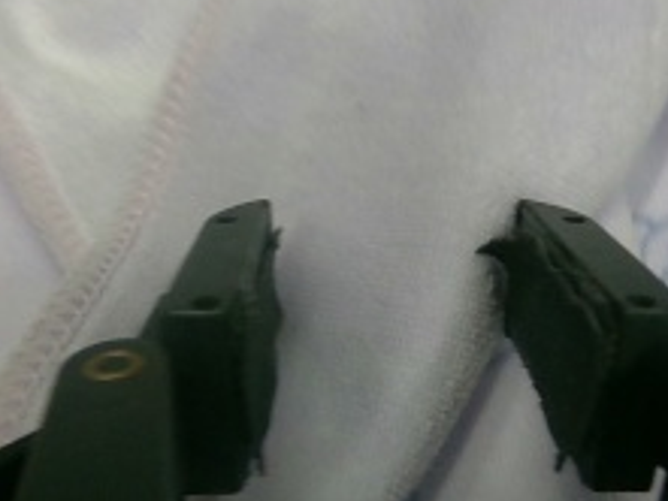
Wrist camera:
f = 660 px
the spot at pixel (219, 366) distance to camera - 3 in
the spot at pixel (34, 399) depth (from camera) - 4 in
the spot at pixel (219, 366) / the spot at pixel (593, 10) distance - 3 in
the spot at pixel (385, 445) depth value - 4 in
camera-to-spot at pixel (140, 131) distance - 5 in
